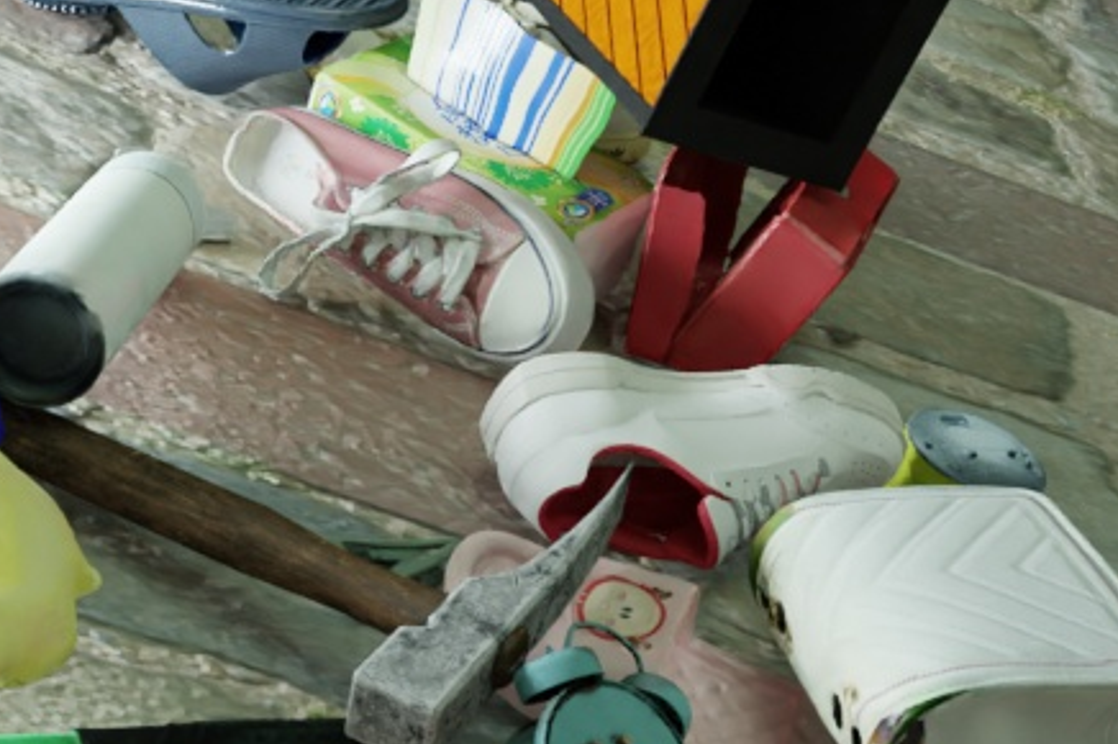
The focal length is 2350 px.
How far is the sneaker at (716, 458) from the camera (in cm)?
120.9
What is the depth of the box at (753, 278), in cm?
136.9
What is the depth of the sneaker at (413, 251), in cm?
128.9
